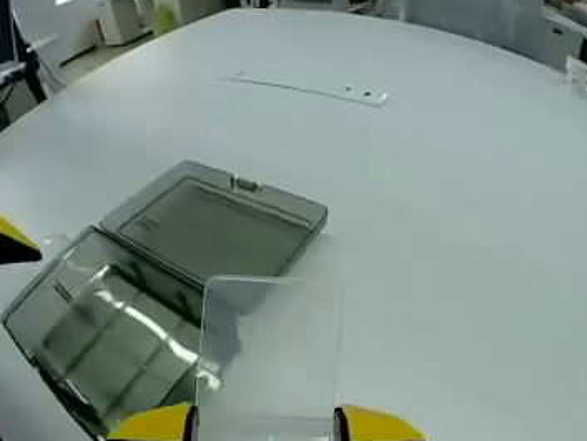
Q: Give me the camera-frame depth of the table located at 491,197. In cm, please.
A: 33.9
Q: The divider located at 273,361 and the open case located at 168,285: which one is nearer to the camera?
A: divider
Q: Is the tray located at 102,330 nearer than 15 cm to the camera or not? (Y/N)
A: N
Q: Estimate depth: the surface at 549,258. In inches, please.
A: 10.9
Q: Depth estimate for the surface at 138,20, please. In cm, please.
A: 390.5
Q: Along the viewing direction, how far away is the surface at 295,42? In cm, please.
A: 73.2
